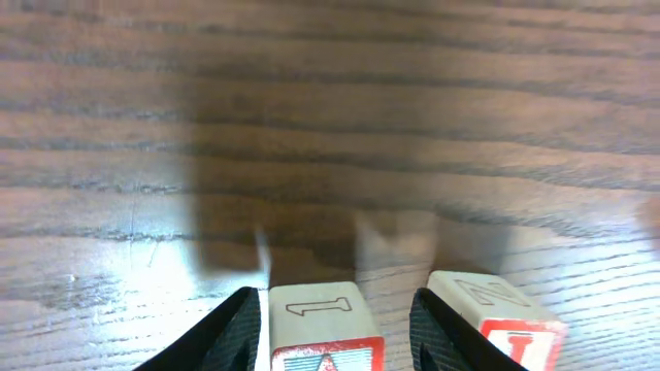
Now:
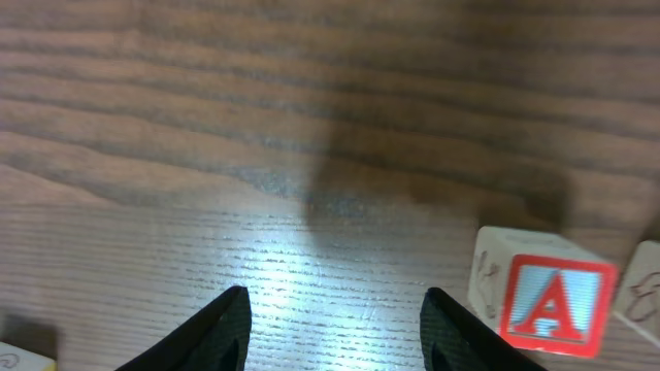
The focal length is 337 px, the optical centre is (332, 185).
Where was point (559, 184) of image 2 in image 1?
[347, 229]
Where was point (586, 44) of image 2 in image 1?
[352, 75]
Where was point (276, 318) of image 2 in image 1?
out of view
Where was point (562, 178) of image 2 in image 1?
[349, 222]
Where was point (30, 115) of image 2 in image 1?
out of view
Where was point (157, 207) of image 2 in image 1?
out of view
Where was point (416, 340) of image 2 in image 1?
out of view
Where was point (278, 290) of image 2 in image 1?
out of view
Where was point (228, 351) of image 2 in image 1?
on the gripper
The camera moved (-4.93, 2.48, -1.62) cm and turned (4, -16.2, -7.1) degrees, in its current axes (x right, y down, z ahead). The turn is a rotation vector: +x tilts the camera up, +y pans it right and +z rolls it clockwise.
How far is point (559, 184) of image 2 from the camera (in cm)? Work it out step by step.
In image 1: (347, 229)
Lens distortion: small
Without the rotation = (347, 229) rotated by (-4, 16.2, 7.1) degrees = (439, 264)
Shift in x = 439 - 559 = -120 px
Pixels from centre = 439 - 332 = 107 px
Depth = (focal length * move right - pixels from centre * move ahead) / shift = (337 * (-4.93) - 107 * (-1.62)) / (-120) = (-1661.41 - (-173.34)) / (-120) = -1488.07 / (-120) = 12.4 cm
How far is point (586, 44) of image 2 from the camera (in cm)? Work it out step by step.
In image 1: (352, 75)
Lens distortion: small
Without the rotation = (352, 75) rotated by (-4, 16.2, 7.1) degrees = (463, 104)
Shift in x = 463 - 586 = -123 px
Pixels from centre = 463 - 332 = 131 px
Depth = (focal length * move right - pixels from centre * move ahead) / shift = (337 * (-4.93) - 131 * (-1.62)) / (-123) = (-1661.41 - (-212.22)) / (-123) = -1449.19 / (-123) = 11.8 cm
